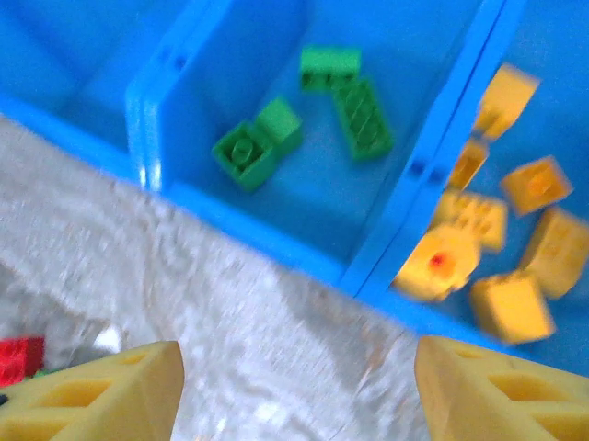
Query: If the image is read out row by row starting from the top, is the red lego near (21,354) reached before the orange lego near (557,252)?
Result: no
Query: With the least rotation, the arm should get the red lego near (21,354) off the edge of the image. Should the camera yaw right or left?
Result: right
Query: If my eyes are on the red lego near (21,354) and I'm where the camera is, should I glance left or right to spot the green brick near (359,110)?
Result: right
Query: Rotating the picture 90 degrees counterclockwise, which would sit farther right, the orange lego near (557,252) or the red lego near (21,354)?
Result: the red lego
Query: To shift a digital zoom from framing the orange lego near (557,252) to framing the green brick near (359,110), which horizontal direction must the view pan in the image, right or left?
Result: left
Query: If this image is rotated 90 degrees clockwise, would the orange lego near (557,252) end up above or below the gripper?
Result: below
